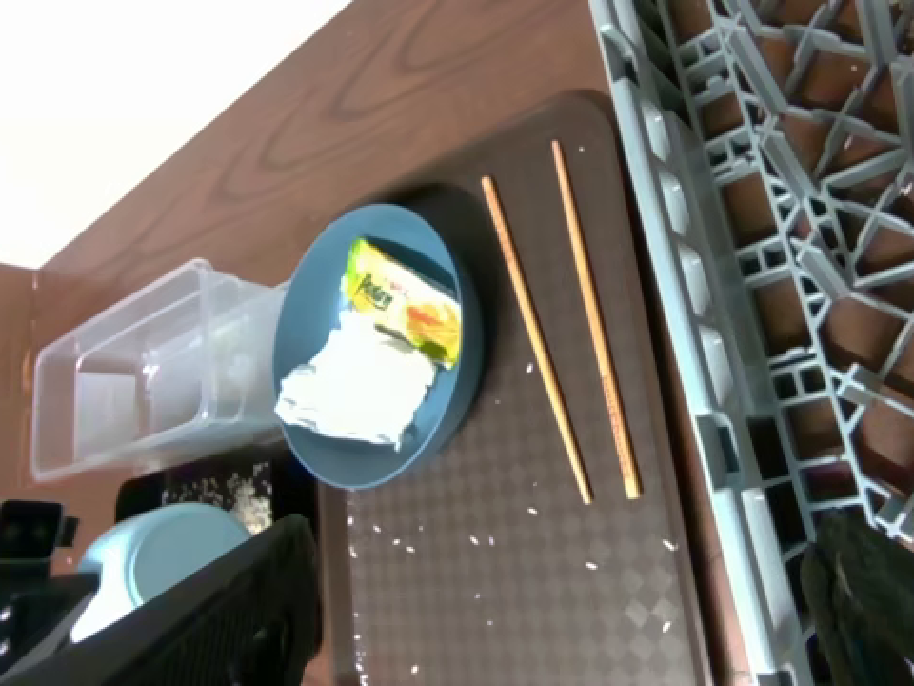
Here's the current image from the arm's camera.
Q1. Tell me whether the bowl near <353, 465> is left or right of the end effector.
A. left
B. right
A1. A.

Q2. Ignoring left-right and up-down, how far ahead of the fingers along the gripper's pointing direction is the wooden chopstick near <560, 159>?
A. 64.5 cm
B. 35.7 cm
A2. B.

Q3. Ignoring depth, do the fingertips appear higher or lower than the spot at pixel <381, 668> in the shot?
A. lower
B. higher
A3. B.

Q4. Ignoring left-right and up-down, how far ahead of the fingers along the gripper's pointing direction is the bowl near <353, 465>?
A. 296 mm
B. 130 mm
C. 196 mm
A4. A.

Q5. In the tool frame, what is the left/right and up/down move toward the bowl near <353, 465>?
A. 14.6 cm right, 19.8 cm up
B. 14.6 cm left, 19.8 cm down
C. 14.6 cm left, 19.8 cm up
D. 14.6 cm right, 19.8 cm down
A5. B.

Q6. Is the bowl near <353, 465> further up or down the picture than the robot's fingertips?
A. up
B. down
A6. A.

